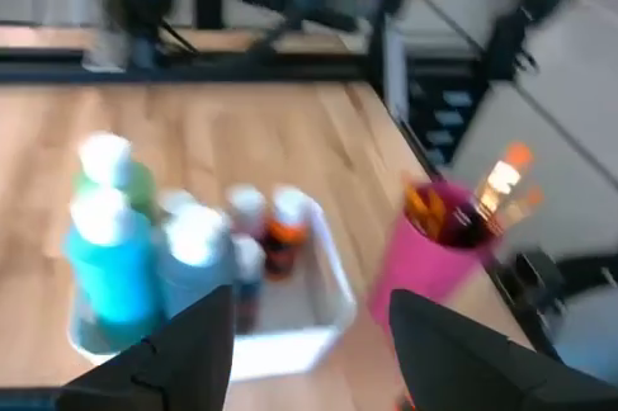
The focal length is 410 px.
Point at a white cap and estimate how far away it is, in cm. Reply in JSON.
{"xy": [104, 151], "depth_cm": 25.4}
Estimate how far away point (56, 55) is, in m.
0.616
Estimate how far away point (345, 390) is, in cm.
34.0
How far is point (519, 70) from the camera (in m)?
0.721
